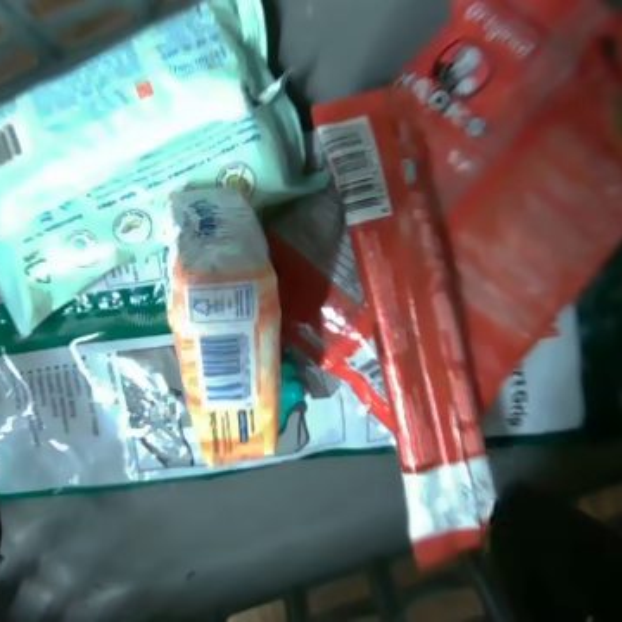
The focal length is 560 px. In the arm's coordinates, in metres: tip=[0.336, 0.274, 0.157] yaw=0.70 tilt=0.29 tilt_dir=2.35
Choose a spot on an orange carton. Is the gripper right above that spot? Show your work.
Orange carton: at (227, 329)
Spot straight below the gripper: (243, 393)
Error right in the picture ≈ -0.004 m
Error up in the picture ≈ 0.020 m
Picture right, in the arm's axes = (cos(yaw), sin(yaw)) = (cos(0.70), sin(0.70)) = (0.765, 0.644)
Picture up, in the arm's axes = (-sin(yaw), cos(yaw)) = (-0.644, 0.765)
Move = error right · picture right + error up · picture up = -0.004 · (0.765, 0.644) + 0.020 · (-0.644, 0.765) = (-0.016, 0.013) m
Goal = tip + move = (0.336, 0.274) + (-0.016, 0.013) = (0.320, 0.287) m
Length of the move = √((-0.016)² + 0.013²) = 0.021 m
Lined up (within 0.02 m)? 0.021 ≥ 0.02, so no
